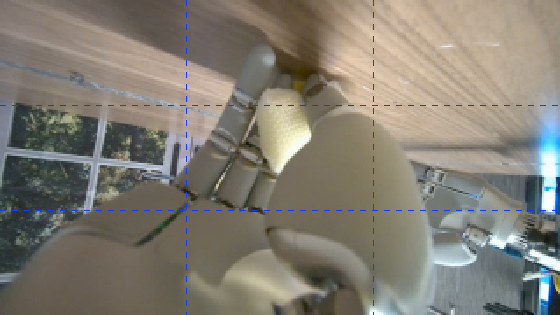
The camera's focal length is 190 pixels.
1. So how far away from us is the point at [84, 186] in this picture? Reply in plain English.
Seen from the camera, the point at [84, 186] lies at a depth of 78.0 cm.
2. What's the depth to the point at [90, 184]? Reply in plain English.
The z-distance from the camera to the point at [90, 184] is 78.4 cm.
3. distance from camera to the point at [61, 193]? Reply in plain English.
The point at [61, 193] appears at a camera distance of 76.2 cm.
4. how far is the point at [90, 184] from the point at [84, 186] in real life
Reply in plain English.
The distance from the point at [84, 186] to the point at [90, 184] is 2.3 cm.
